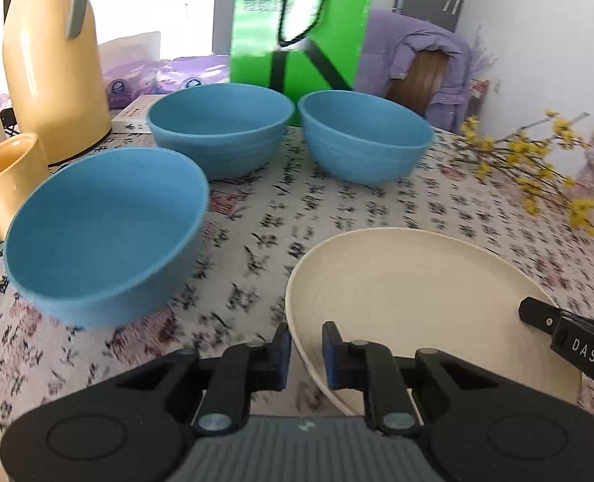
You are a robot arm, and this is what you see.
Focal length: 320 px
Which is the more faraway one, the spot at (449, 201) or the spot at (436, 278)? -> the spot at (449, 201)
How much distance separates the camera from the spot at (67, 96)? -> 27.9 cm
What is the distance between the spot at (284, 21) and the spot at (236, 17), measured point to point? -> 6.6 cm
Camera-to-spot at (236, 17) range? -> 33.3 cm
What's the distance from my viewpoint to the spot at (220, 22)? -> 220.2 cm
In terms of depth, which comes first from the camera: the spot at (138, 157) or the spot at (284, 21)? -> the spot at (138, 157)
